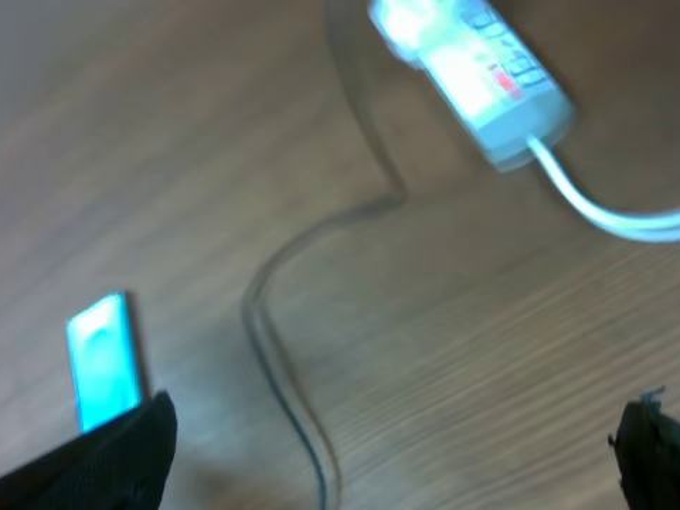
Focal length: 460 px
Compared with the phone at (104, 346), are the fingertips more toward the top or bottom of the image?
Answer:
The fingertips are nearer the bottom of the image than the phone at (104, 346).
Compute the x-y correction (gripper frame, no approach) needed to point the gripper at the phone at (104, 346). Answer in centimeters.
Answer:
It's 26.7 cm to the left and 17.7 cm down.
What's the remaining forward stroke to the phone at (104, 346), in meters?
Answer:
0.267 m more.
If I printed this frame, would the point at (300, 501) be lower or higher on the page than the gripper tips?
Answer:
In the frame, the point at (300, 501) appears lower than the gripper tips.
